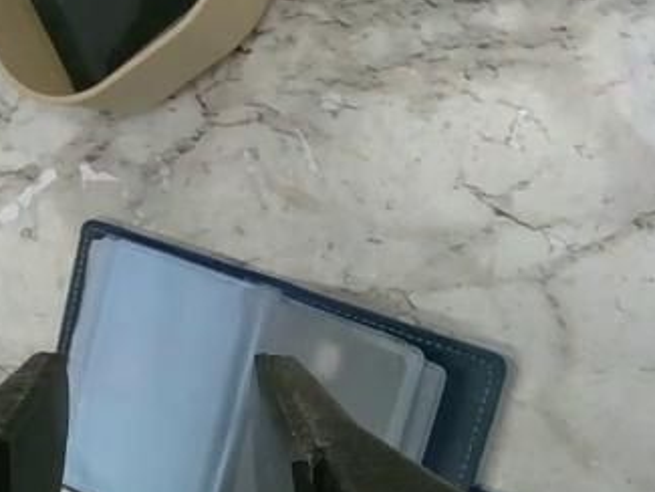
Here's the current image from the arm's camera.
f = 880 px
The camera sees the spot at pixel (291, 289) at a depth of 29.0 cm.
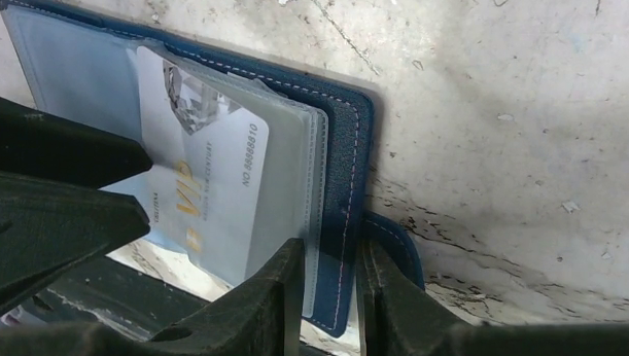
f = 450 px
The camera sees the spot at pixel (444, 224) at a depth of 13.1 cm.
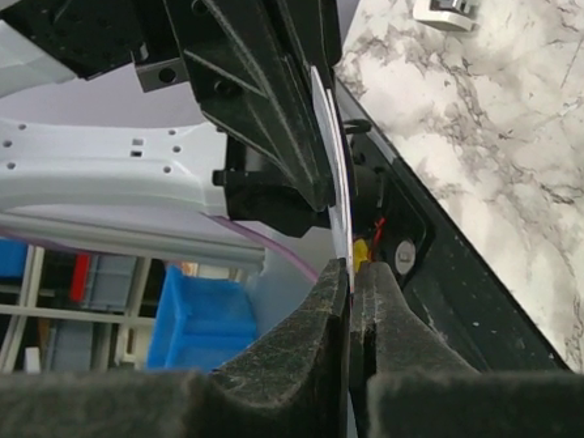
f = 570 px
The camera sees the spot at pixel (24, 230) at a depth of 69.9 cm.
